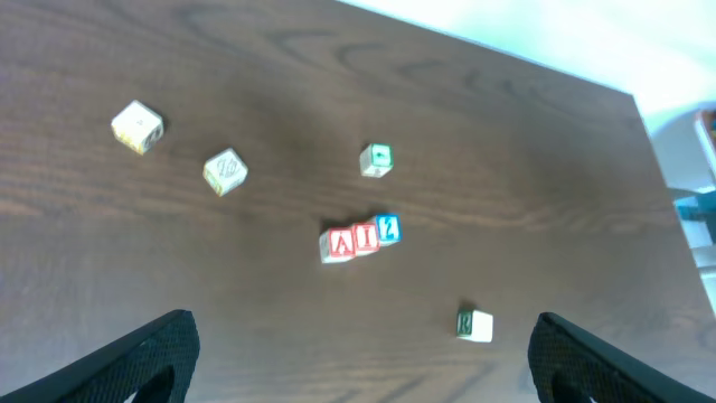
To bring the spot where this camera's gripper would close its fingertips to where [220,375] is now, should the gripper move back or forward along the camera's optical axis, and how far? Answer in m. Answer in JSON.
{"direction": "forward", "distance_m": 0.236}

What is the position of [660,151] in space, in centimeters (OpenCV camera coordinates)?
(106.5, -18.0, 128.0)

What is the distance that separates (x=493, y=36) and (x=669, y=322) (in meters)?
0.62

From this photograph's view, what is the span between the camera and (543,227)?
58.6 centimetres

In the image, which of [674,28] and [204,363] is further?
[674,28]

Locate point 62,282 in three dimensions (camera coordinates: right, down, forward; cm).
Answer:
(-25.1, 6.7, 30.1)

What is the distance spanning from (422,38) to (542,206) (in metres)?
0.34

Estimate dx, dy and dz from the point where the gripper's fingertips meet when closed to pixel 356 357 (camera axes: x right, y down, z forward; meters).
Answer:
(-0.005, 0.133, 0.295)

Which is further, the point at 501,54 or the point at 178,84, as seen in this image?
the point at 501,54

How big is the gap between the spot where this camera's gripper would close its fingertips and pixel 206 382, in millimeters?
297

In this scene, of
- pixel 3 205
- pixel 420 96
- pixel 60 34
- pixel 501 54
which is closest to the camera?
pixel 3 205

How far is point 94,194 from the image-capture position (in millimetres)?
330

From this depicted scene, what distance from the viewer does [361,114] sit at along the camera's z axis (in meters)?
0.49

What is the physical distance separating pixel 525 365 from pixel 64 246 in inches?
21.24

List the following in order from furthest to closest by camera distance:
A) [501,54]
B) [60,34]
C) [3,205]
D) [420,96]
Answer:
[501,54]
[420,96]
[60,34]
[3,205]

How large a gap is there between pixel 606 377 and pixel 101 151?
16.22 inches

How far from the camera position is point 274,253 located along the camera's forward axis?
0.39 meters

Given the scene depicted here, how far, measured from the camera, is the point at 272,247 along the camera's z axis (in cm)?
38.7

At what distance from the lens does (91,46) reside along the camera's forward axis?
14.49 inches

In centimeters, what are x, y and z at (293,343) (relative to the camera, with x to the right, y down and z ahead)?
(-6.9, 14.3, 36.7)

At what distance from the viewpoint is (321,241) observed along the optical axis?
406 millimetres

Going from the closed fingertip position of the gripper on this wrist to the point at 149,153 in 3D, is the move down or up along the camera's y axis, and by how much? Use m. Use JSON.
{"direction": "up", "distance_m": 0.082}

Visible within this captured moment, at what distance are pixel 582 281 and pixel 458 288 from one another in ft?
0.85

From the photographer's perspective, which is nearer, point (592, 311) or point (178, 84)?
point (178, 84)

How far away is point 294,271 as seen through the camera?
15.34 inches

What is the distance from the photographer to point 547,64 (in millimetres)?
771

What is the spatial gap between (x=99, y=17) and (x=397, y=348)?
0.48 metres
